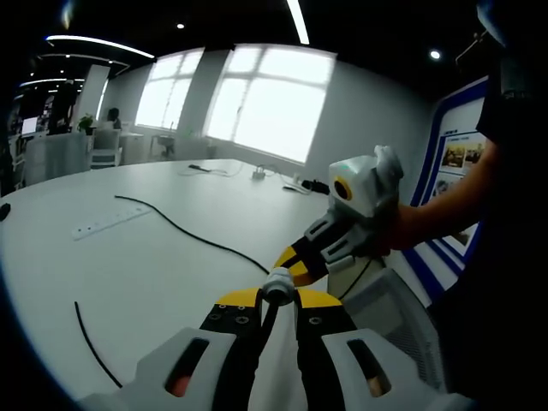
**Question:** Tell me how far into the scene the surface at (240, 189) sits, measured from the camera. Use a full sentence.
**Answer:** The depth of the surface at (240, 189) is 1.01 meters.

**Question:** I'm wondering how far the gland at (279, 285) is from the surface at (217, 148). Use a full sentence.
**Answer:** Going straight from the surface at (217, 148) to the gland at (279, 285) covers 2.99 meters.

**Question:** distance camera the gland at (279, 285)
Use a full sentence.
**Answer:** The gland at (279, 285) has a depth from the camera of 0.10 meters.

**Question:** Which sits closer to the camera, the surface at (417, 216) or the surface at (208, 296), in this frame? Use a full sentence.
**Answer:** Looking at the surface at (417, 216) and the surface at (208, 296), the camera sits closer to the surface at (417, 216).

**Question:** If you measured from the camera, how much farther would the surface at (217, 148) be than the surface at (339, 106)? Use a full sentence.
**Answer:** Taking the surface at (339, 106) as the reference, the surface at (217, 148) is farther away by 0.73 meters.

**Question:** How much farther from the camera is the surface at (185, 84) than the surface at (380, 112)? Use a full sentence.
**Answer:** Taking the surface at (380, 112) as the reference, the surface at (185, 84) is farther away by 0.87 meters.

